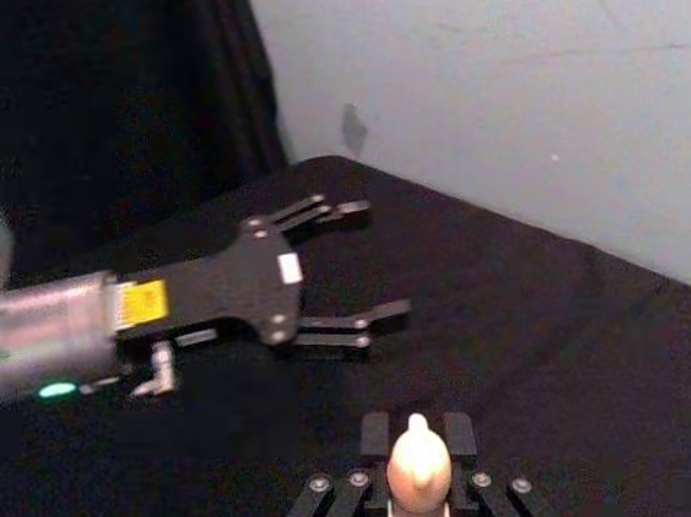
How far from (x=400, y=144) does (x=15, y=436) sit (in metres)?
0.48

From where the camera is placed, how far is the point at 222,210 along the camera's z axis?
29.45 inches

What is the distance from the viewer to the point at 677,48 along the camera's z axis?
1.170ft

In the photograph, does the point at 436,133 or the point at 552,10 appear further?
the point at 436,133

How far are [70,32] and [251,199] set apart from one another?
1.067 feet

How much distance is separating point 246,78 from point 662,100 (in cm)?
63.8

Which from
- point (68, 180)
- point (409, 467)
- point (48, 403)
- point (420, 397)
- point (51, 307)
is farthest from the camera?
point (68, 180)

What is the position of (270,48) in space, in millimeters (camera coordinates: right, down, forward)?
(-111, -314, 855)

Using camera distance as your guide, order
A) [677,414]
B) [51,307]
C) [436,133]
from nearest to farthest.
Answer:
1. [51,307]
2. [677,414]
3. [436,133]

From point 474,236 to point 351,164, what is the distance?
0.913 feet

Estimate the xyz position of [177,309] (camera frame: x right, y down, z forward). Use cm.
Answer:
(-8.6, 2.6, 30.1)

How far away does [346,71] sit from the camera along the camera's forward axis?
0.71 meters

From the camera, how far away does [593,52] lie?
41.1cm

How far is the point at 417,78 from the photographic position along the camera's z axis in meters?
0.60

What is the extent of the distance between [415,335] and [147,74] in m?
0.61

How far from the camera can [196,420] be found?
42.1 centimetres

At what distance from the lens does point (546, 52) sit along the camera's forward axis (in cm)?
44.6

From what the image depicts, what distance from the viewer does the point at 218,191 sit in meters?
0.96

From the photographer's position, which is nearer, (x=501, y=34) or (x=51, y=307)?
(x=51, y=307)

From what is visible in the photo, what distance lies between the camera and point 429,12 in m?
0.54

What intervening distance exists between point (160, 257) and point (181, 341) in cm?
40.1

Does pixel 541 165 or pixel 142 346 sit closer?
pixel 142 346

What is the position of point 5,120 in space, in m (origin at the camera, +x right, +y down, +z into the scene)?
(-0.434, -0.177, 0.758)
